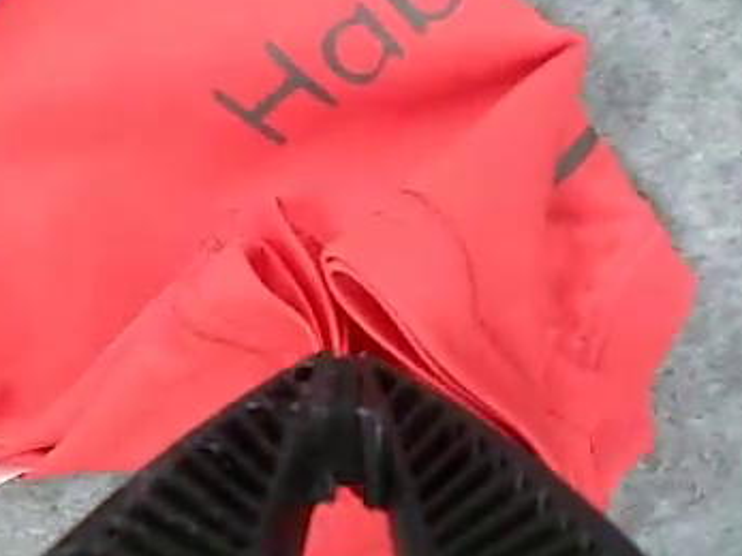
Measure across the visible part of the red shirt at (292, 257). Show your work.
Actual size ≈ 12.3 cm
Opposite edges: (81, 469), (537, 12)
Apparent size = sqrt((537 - 81)^2 + (469 - 12)^2) = 646 px
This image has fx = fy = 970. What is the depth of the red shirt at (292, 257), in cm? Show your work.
Distance = focal length * actual size / apparent size = 970 * 12.3 / 646 = 18.5 cm
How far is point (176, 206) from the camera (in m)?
0.186
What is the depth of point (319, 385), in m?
0.124
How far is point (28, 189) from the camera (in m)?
0.180
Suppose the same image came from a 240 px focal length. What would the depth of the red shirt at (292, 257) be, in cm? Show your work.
Distance = focal length * actual size / apparent size = 240 * 12.3 / 646 = 4.6 cm
